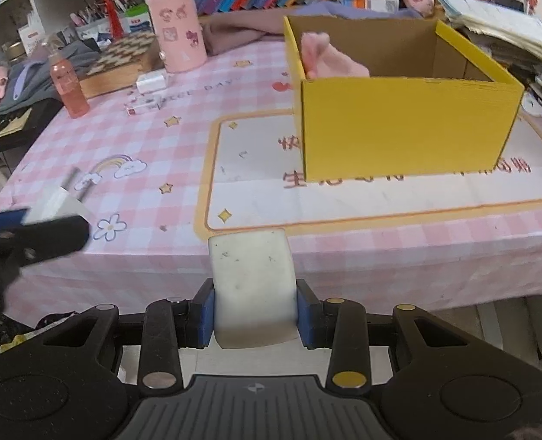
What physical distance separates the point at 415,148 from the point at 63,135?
54.1 cm

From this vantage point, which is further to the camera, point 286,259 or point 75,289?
point 75,289

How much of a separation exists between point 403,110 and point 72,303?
17.79 inches

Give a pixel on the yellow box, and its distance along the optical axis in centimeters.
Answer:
[408, 121], 27.5 centimeters

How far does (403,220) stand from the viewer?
11.69 inches

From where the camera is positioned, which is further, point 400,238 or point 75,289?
point 75,289

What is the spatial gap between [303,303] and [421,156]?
0.26 meters

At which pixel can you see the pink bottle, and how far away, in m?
(68, 88), 0.455 m

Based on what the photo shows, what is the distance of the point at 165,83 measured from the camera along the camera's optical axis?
511mm

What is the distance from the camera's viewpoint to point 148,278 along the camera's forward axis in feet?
1.03

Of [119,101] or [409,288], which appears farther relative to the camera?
[119,101]

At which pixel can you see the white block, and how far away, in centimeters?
(250, 285), 13.4 centimeters

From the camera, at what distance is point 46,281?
33.7 centimetres

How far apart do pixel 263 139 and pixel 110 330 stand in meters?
0.34

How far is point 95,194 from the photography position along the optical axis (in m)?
0.36

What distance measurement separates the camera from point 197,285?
0.32m

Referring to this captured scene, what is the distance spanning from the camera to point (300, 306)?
0.398 ft

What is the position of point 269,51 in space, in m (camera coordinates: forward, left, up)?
(0.581, 0.000, 0.333)

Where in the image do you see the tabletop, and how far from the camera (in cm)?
[395, 242], 28.2 cm

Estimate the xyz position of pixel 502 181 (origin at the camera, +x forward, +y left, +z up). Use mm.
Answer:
(315, -281, 44)

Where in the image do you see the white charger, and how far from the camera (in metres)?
(63, 203), 0.132 metres

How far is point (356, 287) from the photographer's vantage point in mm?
317
